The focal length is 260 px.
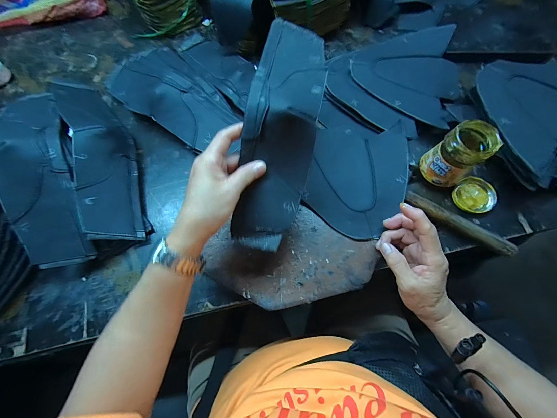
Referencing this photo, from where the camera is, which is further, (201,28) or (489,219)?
(201,28)

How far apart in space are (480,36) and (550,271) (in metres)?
1.104

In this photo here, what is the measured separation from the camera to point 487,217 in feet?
1.288

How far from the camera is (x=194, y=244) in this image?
0.869 feet

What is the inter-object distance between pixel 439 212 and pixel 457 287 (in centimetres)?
61.3

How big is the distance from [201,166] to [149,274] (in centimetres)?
12.4

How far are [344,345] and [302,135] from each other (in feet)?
0.995

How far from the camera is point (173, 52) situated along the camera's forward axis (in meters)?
0.514

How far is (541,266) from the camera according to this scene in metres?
1.057

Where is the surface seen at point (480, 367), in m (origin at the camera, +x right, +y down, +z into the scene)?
(0.236, 0.185, 0.298)

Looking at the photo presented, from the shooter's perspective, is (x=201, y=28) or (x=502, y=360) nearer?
(x=502, y=360)

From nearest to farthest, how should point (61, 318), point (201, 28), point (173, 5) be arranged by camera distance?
point (61, 318)
point (173, 5)
point (201, 28)

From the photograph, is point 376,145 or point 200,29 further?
point 200,29

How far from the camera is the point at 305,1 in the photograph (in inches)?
17.17

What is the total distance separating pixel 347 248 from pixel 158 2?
1.844ft

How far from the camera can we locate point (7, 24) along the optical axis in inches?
20.93

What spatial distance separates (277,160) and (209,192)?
9.4 centimetres

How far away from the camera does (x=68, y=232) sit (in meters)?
0.356

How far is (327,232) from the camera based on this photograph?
1.228 ft

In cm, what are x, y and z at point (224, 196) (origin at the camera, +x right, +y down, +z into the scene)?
(-5.7, -1.3, 26.9)

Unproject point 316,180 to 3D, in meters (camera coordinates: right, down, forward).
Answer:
(0.060, -0.044, 0.397)

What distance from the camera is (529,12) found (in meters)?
0.504

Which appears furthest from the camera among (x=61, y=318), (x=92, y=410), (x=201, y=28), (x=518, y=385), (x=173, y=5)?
(x=201, y=28)
